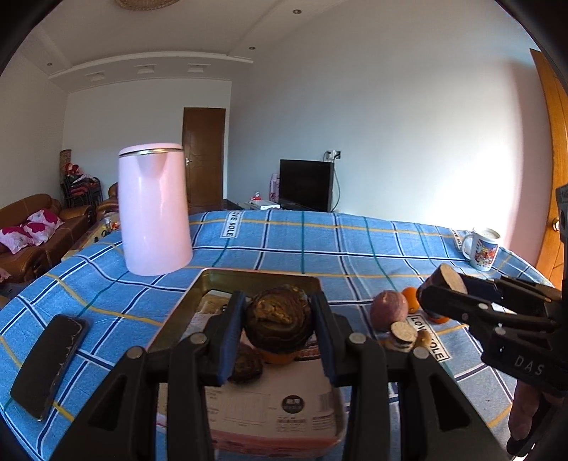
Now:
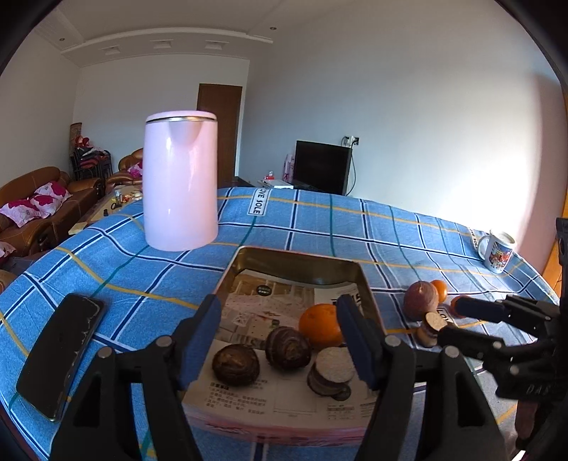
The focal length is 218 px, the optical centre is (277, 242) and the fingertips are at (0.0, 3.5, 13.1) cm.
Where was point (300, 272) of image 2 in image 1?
[261, 290]
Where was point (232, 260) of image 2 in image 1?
[193, 282]
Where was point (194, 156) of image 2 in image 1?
[162, 186]
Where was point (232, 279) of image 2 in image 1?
[199, 299]
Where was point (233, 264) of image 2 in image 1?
[195, 285]
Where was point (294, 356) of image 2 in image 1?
[244, 368]
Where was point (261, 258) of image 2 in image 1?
[223, 278]
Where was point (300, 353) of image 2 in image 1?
[250, 366]
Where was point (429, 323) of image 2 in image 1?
[395, 333]
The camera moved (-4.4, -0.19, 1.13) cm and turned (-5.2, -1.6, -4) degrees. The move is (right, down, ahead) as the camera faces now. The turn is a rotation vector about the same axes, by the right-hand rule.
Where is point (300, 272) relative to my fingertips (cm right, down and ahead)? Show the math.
In image 1: (261, 290)
Lens distortion: small
With the camera's turn undone = (261, 290) rotated by (5.2, 1.6, 4) degrees = (265, 269)
Shift in x = 265 − 300 = -35 px
Pixels from centre = 265 − 277 = -12 px
Depth = (focal length × move right − pixels from centre × move ahead) ÷ shift = (218 × (-4.4) − (-12) × 1.13) ÷ (-35) = (-959.2 − (-13.56)) ÷ (-35) = -945.64 ÷ (-35) = 27.0 cm
Right of the camera = (x − centre x) × depth ÷ focal length = (300 − 277) × 27.0 ÷ 218 = 2.8 cm
Down from the camera = (y − centre y) × depth ÷ focal length = (272 − 242) × 27.0 ÷ 218 = 3.7 cm
From the fingertips = (right, down, depth) − fingertips = (2.8, 3.7, 27.0) − (0.0, 3.5, 13.1) = (2.8, 0.2, 13.9) cm
Between the fingers? no
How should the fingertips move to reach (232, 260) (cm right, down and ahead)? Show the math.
In image 1: (193, 282)
Lens distortion: too large to triangulate
Estimated depth ≈ 22.7 cm
Right of the camera = (x − centre x) × depth ÷ focal length = (232 − 277) × 22.7 ÷ 218 = -4.7 cm
Down from the camera = (y − centre y) × depth ÷ focal length = (260 − 242) × 22.7 ÷ 218 = 1.9 cm
From the fingertips = (right, down, depth) − fingertips = (-4.7, 1.9, 22.7) − (0.0, 3.5, 13.1) = (-4.7, -1.6, 9.6) cm
Between the fingers? no
